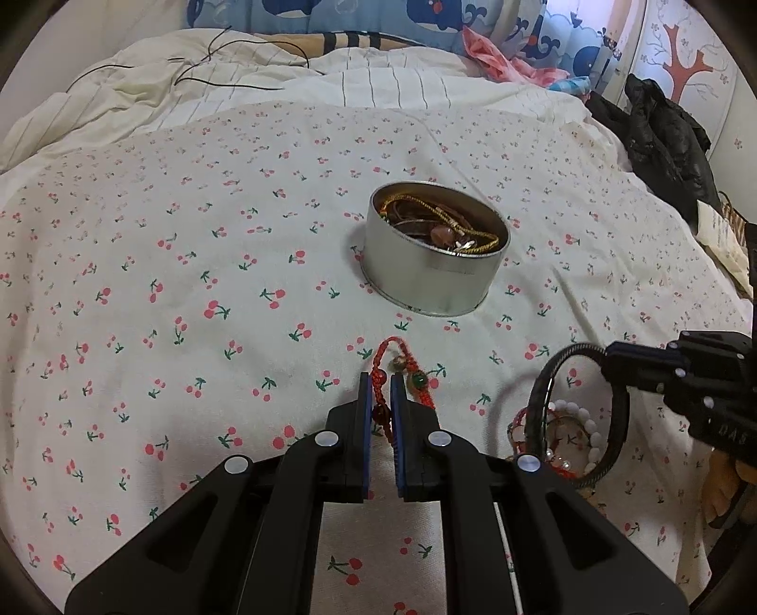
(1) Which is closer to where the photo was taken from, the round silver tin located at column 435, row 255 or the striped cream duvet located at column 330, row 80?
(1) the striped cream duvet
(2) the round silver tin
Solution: 2
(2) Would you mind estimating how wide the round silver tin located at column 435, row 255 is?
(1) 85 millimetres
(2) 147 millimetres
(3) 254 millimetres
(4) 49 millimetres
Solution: 1
